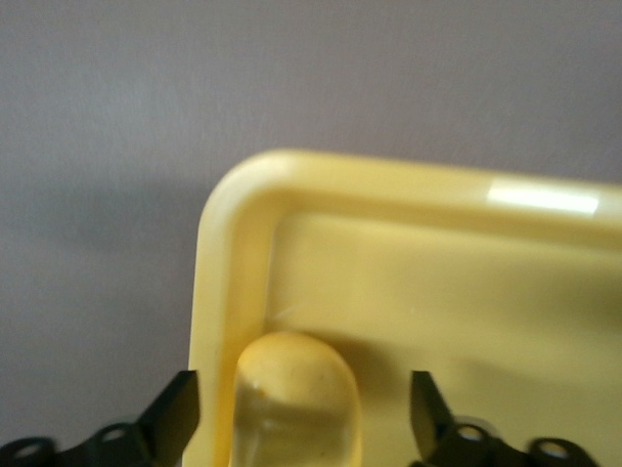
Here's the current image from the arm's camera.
Distance from the end of the fingers to the potato, please. Report lengths in metres. 0.009
